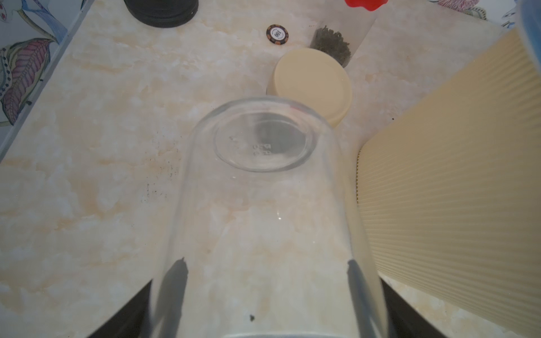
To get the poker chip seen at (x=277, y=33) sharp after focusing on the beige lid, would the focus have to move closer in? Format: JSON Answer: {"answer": "no"}
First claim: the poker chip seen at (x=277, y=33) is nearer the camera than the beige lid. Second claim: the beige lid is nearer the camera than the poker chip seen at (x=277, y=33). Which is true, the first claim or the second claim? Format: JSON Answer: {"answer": "the second claim"}
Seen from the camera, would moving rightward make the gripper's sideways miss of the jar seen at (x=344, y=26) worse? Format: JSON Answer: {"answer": "no"}
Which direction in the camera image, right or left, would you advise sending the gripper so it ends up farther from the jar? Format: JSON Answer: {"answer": "left"}
